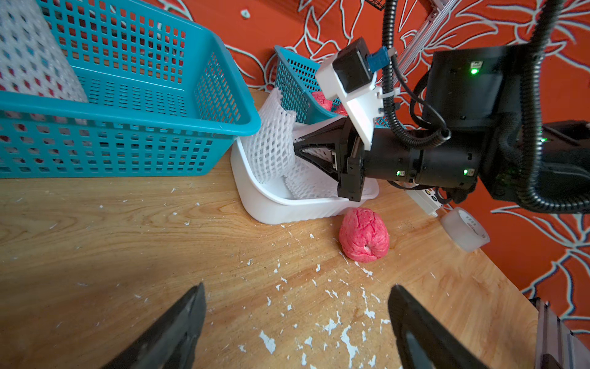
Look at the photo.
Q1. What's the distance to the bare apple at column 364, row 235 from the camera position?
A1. 278 millimetres

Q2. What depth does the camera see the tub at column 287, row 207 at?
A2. 246 millimetres

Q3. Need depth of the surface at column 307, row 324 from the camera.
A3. 222 millimetres

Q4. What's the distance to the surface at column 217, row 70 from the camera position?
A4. 315 millimetres

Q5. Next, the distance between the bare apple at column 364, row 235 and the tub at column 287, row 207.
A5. 113 millimetres

